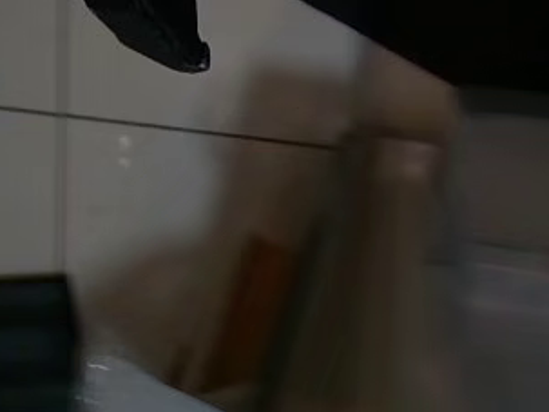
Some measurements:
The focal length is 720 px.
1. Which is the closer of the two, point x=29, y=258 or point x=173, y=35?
Point x=173, y=35.
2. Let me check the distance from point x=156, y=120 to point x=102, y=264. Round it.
7 inches.
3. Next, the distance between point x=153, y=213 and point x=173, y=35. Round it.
26 inches.
